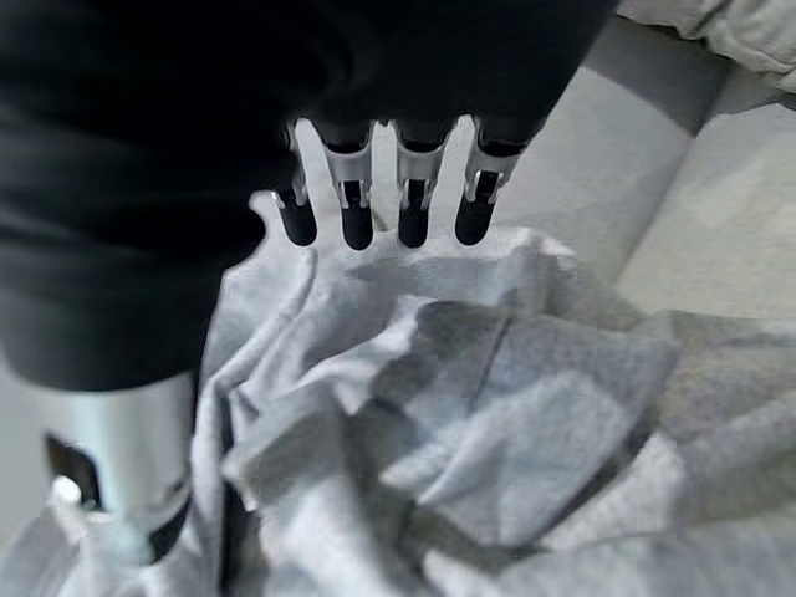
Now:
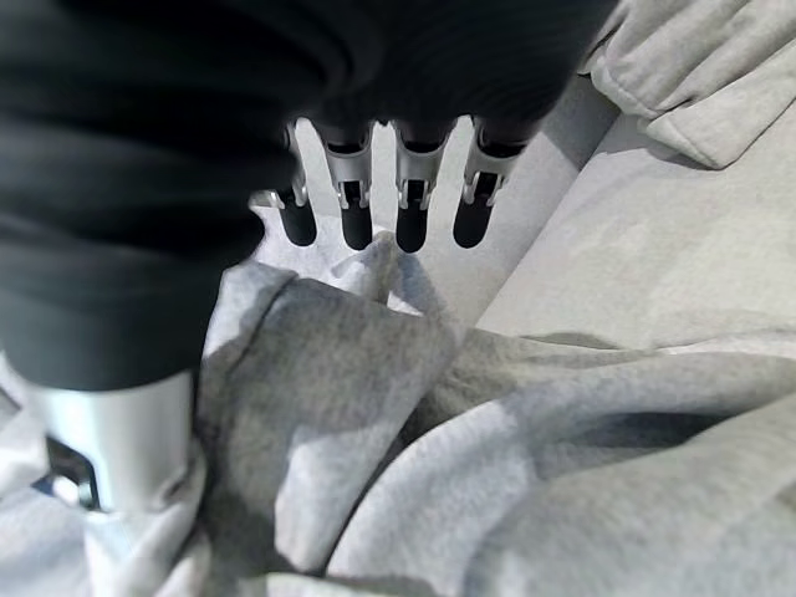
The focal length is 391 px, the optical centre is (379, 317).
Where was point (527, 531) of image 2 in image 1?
out of view
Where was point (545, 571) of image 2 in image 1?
out of view
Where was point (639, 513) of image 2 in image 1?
out of view
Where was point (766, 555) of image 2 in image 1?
out of view
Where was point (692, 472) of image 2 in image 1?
out of view
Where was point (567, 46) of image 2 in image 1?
on the gripper
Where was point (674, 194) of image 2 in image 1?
out of view
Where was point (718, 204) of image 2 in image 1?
out of view
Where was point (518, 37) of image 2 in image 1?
on the gripper
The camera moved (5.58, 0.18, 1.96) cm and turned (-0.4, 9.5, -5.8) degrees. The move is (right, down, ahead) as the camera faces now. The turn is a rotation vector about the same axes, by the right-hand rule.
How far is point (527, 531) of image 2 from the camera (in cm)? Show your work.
Match in image 1: out of view, so can't triangulate
Depth by eye ≈ 8.4 cm
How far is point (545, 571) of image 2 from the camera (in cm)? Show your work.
Match in image 1: out of view, so can't triangulate
Depth by eye ≈ 7.8 cm
